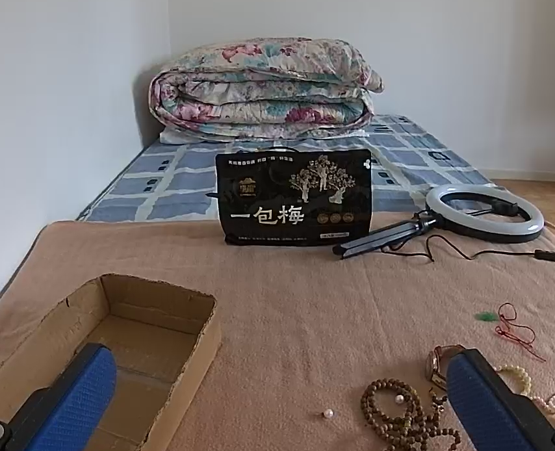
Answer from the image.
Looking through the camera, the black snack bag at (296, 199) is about 615 mm away.
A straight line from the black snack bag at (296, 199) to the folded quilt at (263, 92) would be 725 mm long.
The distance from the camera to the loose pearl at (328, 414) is 345 mm.
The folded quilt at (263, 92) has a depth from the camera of 1226 mm.
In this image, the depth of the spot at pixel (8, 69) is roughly 526 mm.
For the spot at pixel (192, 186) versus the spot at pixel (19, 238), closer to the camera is the spot at pixel (19, 238).
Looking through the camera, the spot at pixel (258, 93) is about 1228 mm away.
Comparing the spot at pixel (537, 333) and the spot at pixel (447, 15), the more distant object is the spot at pixel (447, 15).
